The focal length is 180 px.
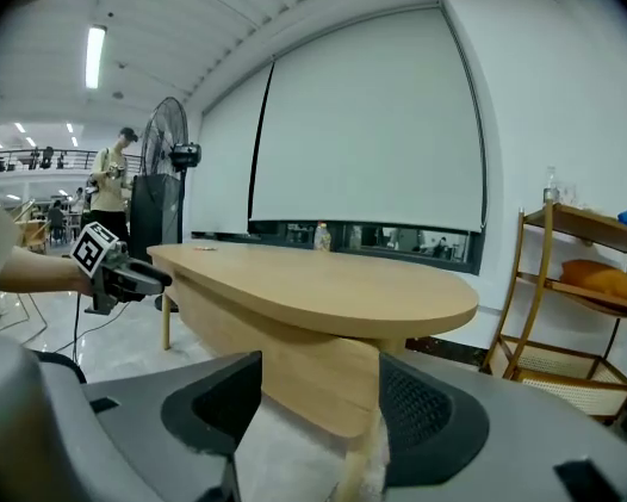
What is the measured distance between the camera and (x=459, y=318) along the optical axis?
11.7 cm

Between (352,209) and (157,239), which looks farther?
(157,239)

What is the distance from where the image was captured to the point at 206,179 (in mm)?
2213

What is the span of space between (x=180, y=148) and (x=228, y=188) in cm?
90.5

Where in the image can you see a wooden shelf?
(585, 301)

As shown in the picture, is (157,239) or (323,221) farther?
(157,239)

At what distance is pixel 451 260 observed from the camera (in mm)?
910

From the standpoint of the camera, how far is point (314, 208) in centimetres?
126.3

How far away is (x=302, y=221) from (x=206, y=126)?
2.579 m

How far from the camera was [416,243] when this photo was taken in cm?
103.9

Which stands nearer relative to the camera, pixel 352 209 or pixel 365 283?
pixel 365 283

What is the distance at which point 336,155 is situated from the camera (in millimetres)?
1148

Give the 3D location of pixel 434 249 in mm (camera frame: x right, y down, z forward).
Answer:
(746, -20, 981)

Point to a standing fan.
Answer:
(165,147)

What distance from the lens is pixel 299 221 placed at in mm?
1347

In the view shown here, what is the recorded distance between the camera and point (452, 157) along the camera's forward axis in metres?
0.772

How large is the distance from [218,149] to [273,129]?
1053 millimetres

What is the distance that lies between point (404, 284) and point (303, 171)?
1275 mm

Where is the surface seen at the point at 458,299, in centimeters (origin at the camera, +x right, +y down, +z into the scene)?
(15.5, 4.9, 15.4)
